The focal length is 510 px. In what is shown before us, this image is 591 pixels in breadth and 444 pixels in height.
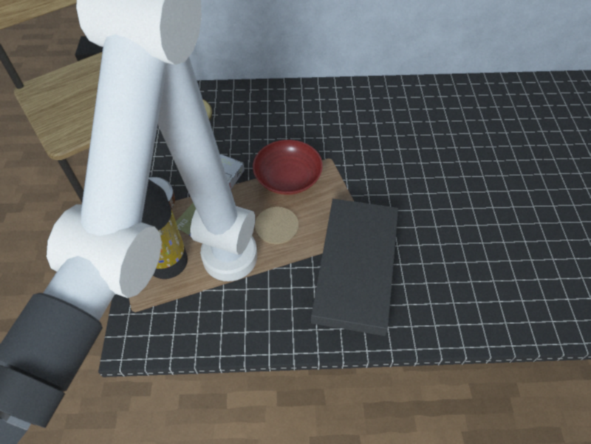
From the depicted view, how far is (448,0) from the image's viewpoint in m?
1.090

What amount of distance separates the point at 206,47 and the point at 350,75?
351 mm

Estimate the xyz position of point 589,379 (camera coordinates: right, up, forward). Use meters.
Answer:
(0.975, -0.522, 1.687)

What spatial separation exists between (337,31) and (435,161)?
0.365 m

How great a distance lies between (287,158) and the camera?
108.7cm

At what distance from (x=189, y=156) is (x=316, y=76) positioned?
0.693 meters

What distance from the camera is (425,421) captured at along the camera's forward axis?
1614mm

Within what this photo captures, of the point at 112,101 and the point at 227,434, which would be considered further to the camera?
the point at 227,434

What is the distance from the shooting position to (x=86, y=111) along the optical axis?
5.766 feet

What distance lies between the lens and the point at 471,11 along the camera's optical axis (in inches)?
43.85

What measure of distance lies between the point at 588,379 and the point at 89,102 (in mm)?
1937

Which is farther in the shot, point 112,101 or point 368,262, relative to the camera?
point 368,262

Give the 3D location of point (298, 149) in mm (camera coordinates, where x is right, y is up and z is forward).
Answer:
(7, 153, 1082)

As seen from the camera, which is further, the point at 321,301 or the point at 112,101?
the point at 321,301

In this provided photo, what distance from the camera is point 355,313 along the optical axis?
0.856 metres

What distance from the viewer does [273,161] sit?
108.0cm

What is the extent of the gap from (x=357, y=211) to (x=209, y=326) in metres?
0.348

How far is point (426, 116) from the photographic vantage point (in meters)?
1.167

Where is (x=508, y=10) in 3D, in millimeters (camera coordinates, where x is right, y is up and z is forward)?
(467, 462, 1115)

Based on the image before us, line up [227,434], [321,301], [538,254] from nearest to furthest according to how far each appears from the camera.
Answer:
1. [321,301]
2. [538,254]
3. [227,434]

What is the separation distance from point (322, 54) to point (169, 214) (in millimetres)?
596

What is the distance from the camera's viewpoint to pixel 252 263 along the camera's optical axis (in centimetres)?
92.2

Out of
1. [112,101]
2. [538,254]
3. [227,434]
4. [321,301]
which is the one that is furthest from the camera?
[227,434]
